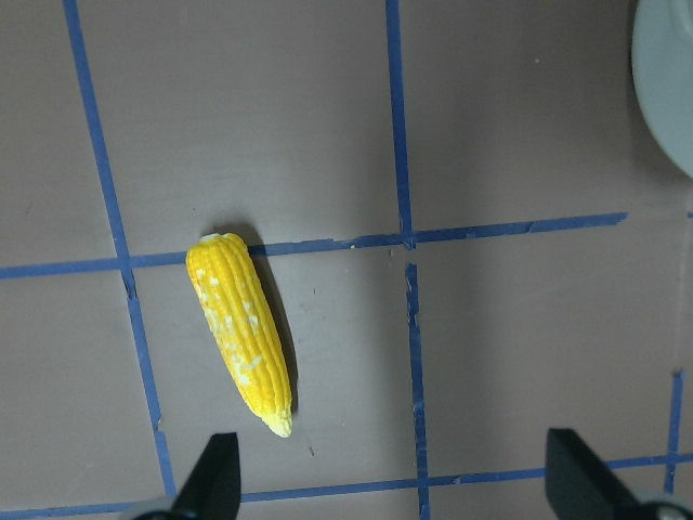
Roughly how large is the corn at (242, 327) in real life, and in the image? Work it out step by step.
Actual size ≈ 17.2 cm
Opposite edges: (208, 235), (283, 437)
Size in pixels = √((283 − 208)² + (437 − 235)²) = 215 px
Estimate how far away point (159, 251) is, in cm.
38.1
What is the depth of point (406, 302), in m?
0.393
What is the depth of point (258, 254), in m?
0.382
